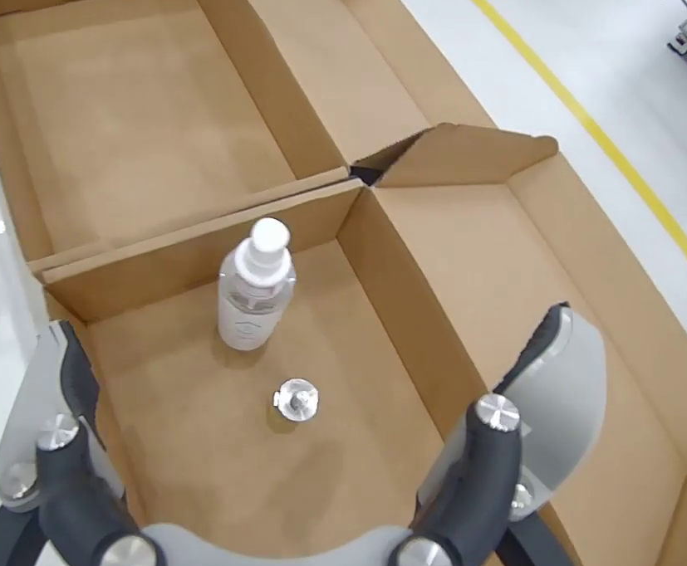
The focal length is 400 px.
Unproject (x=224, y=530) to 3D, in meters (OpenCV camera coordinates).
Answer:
(-0.075, 0.156, 0.234)

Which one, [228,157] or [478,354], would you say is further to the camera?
[228,157]

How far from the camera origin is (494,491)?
7.4cm

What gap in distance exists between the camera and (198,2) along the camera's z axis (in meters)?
0.398

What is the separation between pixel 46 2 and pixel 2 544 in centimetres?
47.9

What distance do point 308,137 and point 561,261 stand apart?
27.2 cm

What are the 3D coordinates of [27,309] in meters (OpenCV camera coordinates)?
(-0.149, 0.012, 0.167)

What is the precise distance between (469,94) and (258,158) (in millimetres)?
273

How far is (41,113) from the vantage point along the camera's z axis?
30.3 centimetres

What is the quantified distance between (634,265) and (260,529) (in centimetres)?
39.9

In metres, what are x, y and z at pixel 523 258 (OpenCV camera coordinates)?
(0.154, -0.021, 0.363)

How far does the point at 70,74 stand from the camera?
32.5 cm

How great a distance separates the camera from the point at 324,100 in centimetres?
30.9

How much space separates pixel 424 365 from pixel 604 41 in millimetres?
2429

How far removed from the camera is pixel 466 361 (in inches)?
10.18

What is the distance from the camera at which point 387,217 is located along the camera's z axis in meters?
0.278

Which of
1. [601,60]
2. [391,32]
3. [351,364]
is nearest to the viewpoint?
[351,364]

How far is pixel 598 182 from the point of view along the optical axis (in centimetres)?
151.6

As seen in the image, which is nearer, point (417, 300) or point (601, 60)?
point (417, 300)

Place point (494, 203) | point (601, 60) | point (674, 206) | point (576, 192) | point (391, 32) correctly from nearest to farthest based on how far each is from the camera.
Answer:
point (494, 203) → point (576, 192) → point (391, 32) → point (674, 206) → point (601, 60)

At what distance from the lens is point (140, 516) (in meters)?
0.214

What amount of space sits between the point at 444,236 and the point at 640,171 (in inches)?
69.46
